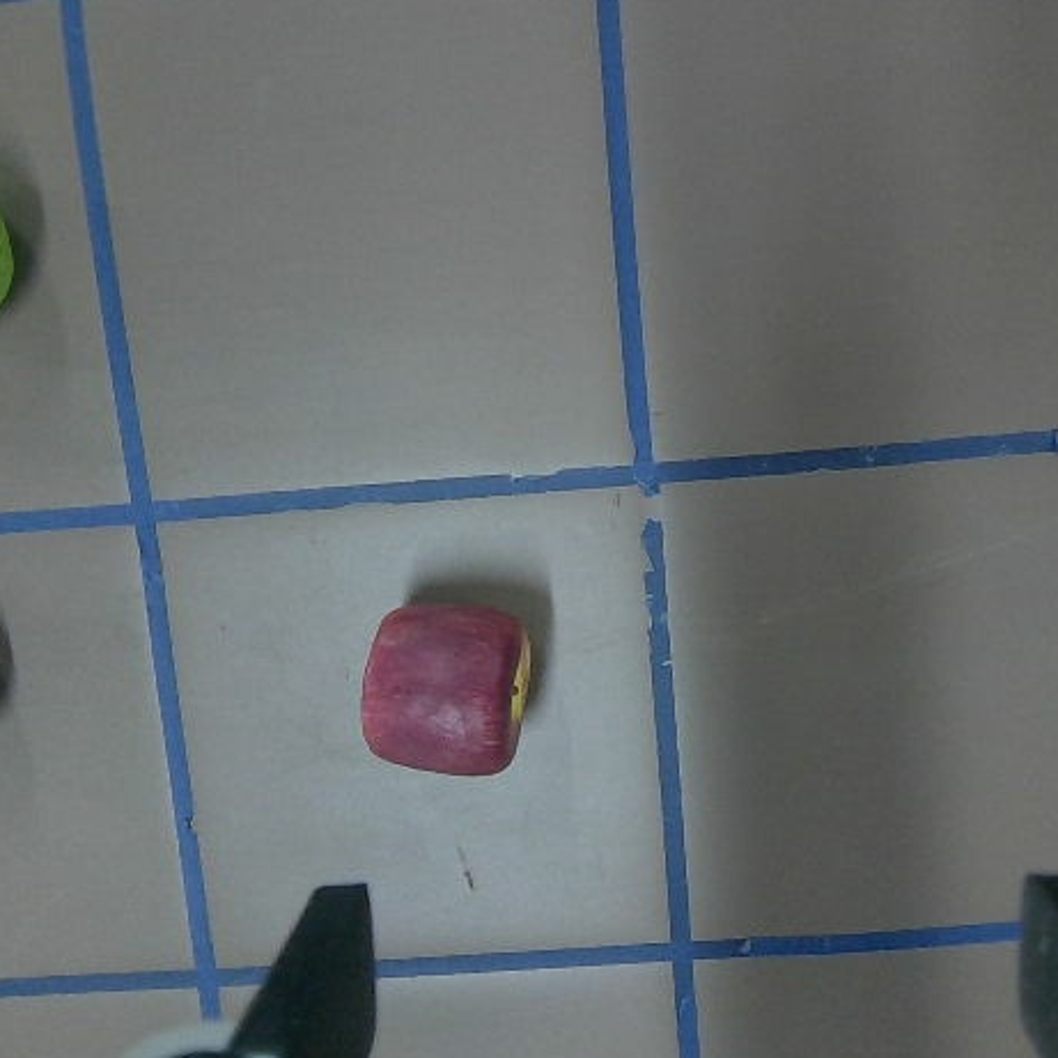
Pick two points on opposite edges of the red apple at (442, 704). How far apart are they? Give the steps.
Actual span ~ 7.2 cm
Endpoints: (433, 773), (457, 604)
Span in the image = sqrt((457 - 433)**2 + (773 - 604)**2) = 171 px
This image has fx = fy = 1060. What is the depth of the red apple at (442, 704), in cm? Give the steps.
Distance = focal length * actual span / span in the image = 1060 * 7.2 / 171 = 44.6 cm
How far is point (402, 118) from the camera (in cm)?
47.7
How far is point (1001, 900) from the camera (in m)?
0.518
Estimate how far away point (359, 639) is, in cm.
51.2
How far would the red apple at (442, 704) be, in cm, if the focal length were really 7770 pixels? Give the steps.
Distance = focal length * actual span / span in the image = 7770 * 7.2 / 171 = 327.2 cm
